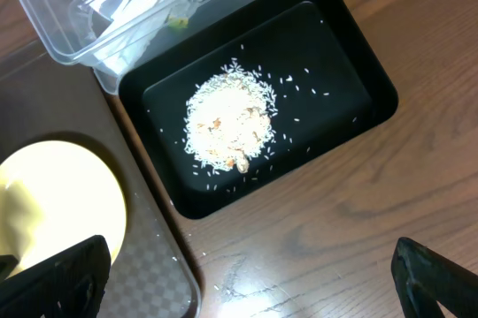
**Question:** The round yellow plate at pixel (51, 204): still ahead of the fingertips after they advance 16in in the direction they face?
**Answer:** Nope.

**Question:** How far is the black tray at pixel (297, 35) from the end effector fingertips? I need it in inches. Number only.
**Answer:** 12.7

**Question:** Which way is the round yellow plate at pixel (51, 204), left or right of the gripper jaws?
**Answer:** left

